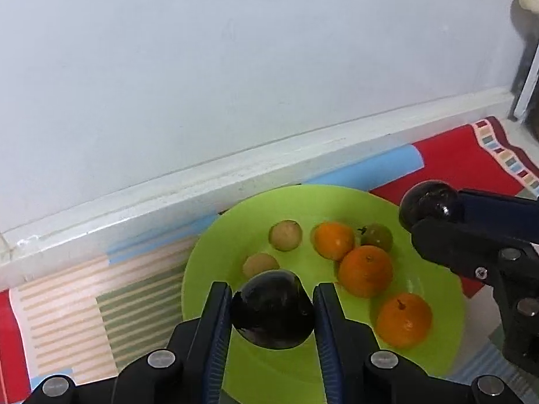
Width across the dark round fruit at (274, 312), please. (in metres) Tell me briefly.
Approximately 0.025 m.
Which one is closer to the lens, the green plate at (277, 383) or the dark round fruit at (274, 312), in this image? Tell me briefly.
That's the dark round fruit.
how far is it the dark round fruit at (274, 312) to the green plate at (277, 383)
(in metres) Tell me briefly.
Estimated: 0.135 m.
